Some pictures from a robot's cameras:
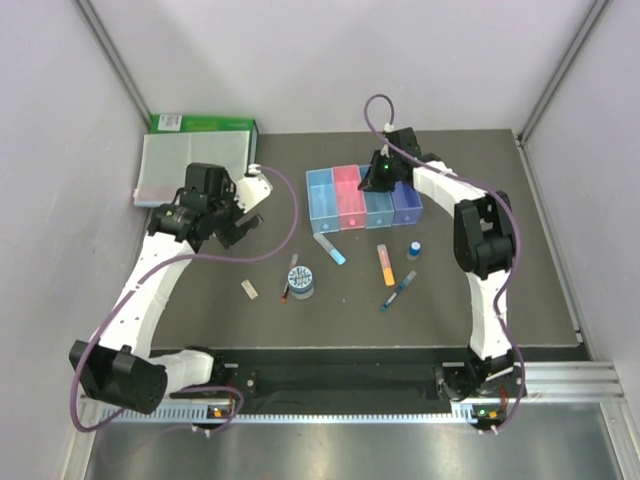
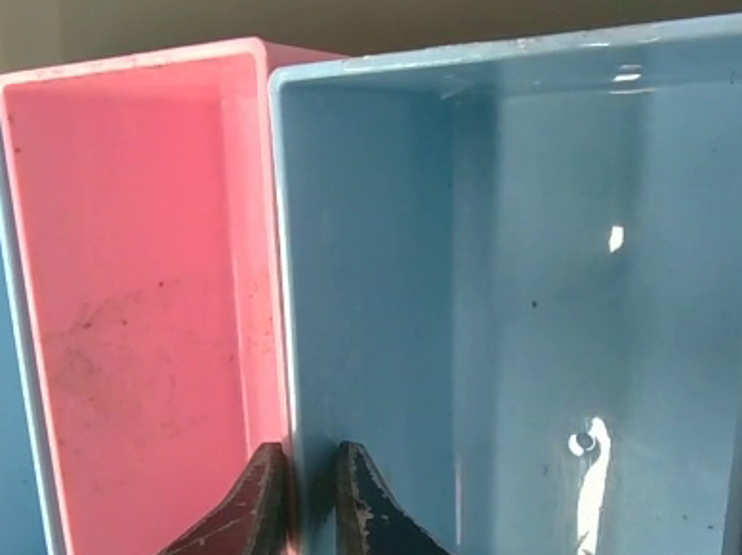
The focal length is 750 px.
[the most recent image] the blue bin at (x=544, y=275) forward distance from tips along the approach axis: 4.2 centimeters
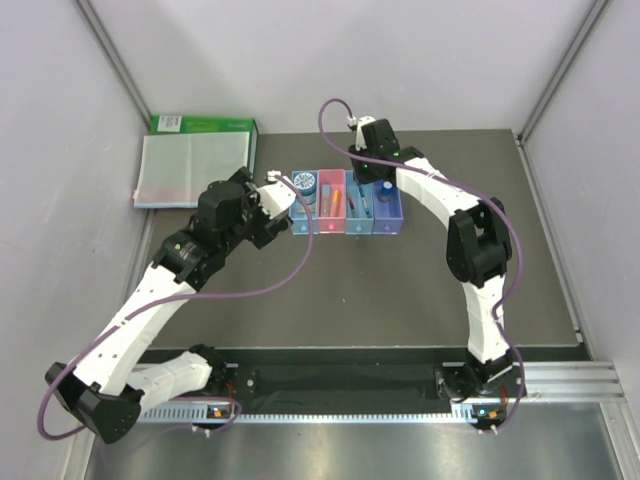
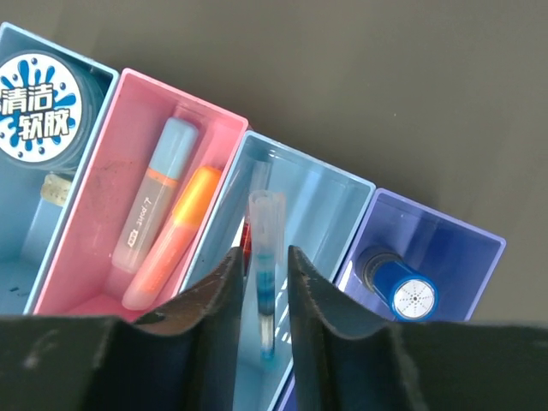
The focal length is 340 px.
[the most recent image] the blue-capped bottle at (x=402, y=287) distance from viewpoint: 18.0 centimeters
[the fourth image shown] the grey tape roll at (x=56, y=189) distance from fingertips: 18.5 centimeters
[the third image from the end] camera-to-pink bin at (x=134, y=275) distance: 18.8 centimeters
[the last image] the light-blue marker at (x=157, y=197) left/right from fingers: 7.7 centimeters to the left
